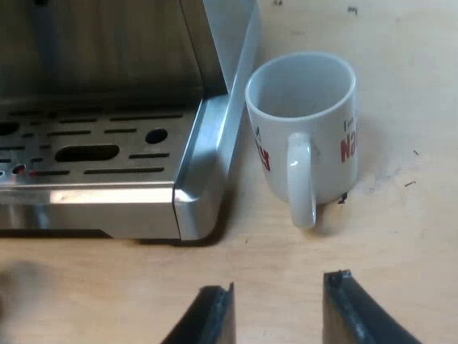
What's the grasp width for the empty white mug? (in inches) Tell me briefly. Something like 3.1 inches.
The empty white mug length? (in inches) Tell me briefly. Maybe 5.4 inches.
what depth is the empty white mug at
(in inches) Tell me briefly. 13.2 inches from the camera.
